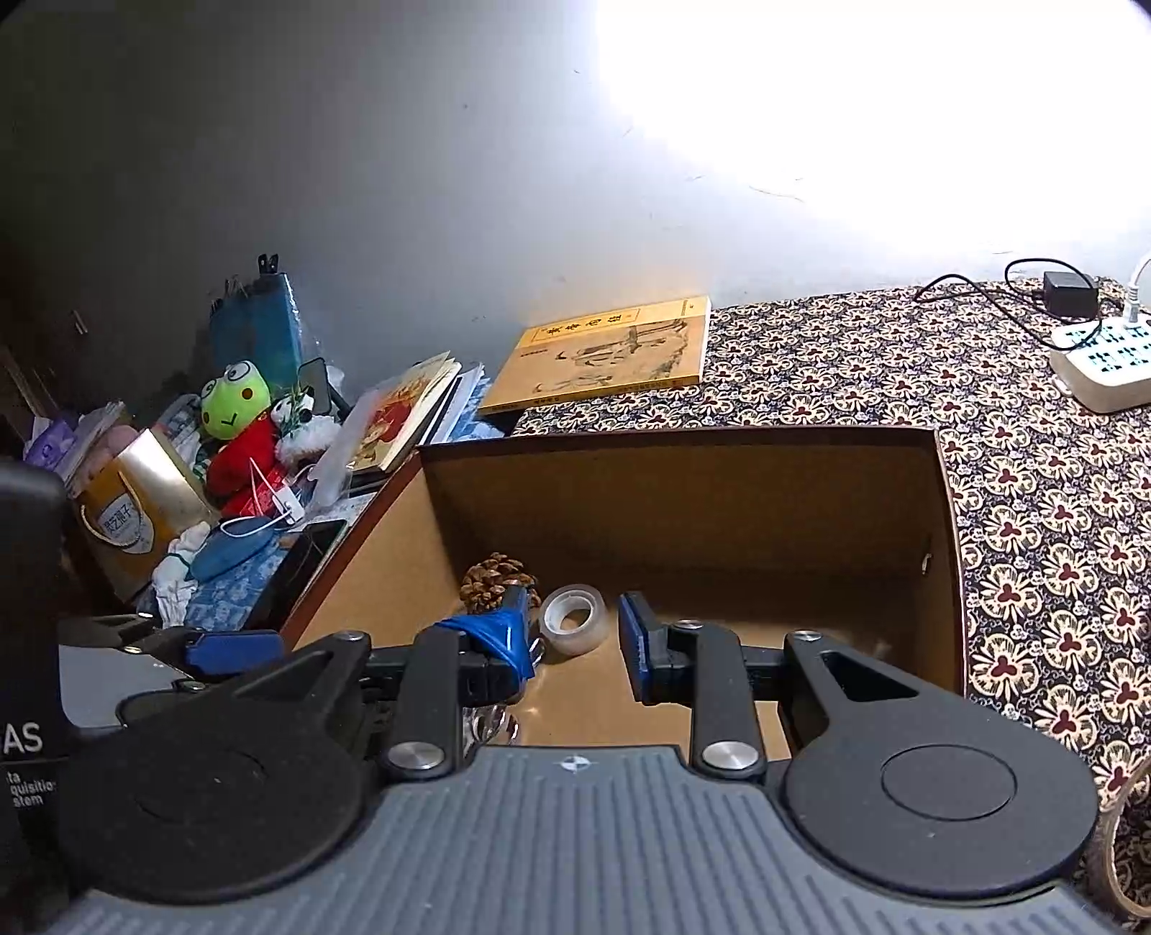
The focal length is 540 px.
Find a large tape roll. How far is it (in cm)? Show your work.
Location: (569, 598)
Edges: (541, 631), (607, 609)
Apparent span = √((607 − 541)² + (631 − 609)²) = 70 px
True span ≈ 4.1 cm
Depth = focal length × true span ÷ apparent span = 540 × 4.1 ÷ 70 = 31.6 cm
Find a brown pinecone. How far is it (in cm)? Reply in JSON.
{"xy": [485, 582], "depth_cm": 31.4}
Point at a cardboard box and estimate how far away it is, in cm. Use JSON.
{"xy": [765, 534], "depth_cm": 28.8}
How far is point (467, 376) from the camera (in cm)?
69.0
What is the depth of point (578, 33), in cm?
42.4
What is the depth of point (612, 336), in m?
0.594
